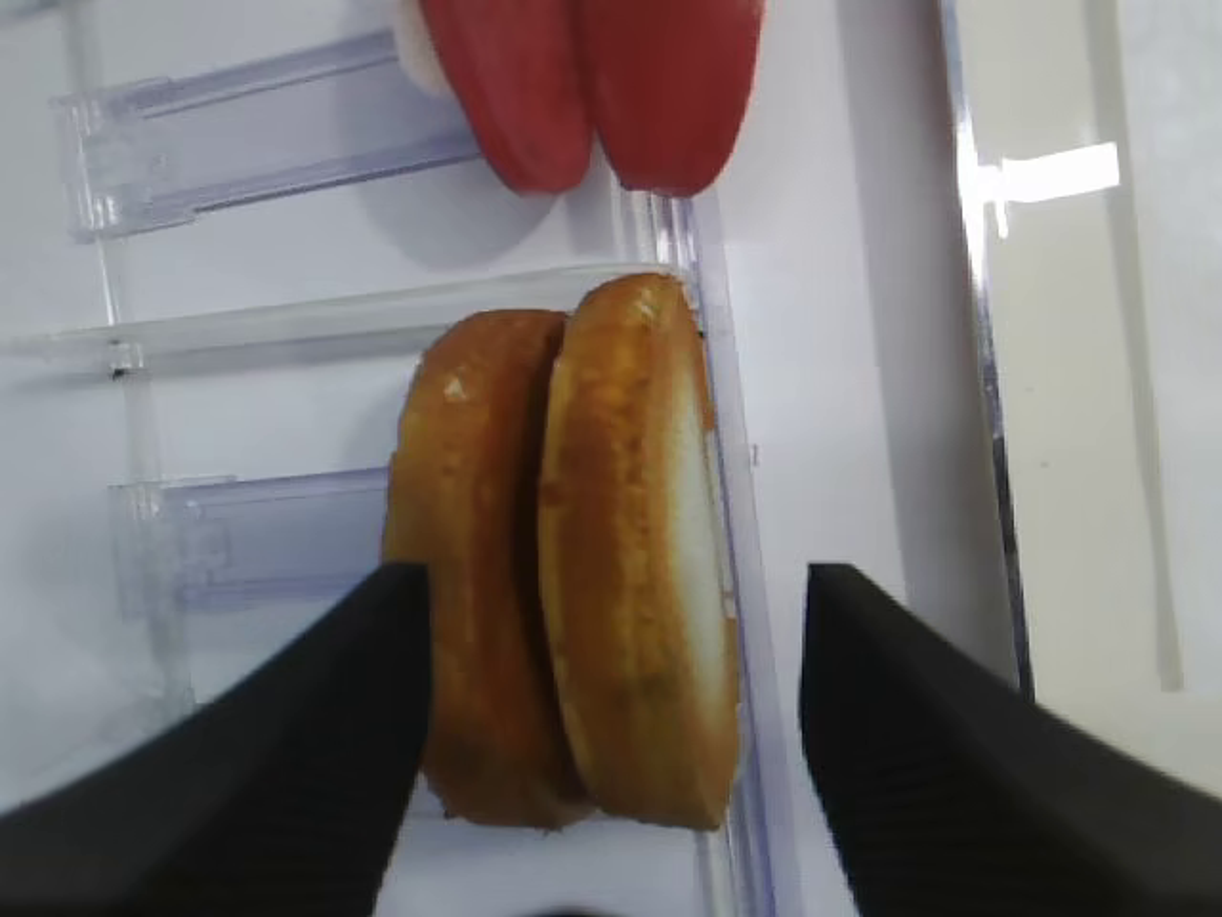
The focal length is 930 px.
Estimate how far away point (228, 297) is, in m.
0.261
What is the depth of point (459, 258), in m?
0.241
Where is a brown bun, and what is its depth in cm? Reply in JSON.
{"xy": [638, 602], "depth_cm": 12.9}
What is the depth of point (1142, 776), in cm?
7.1
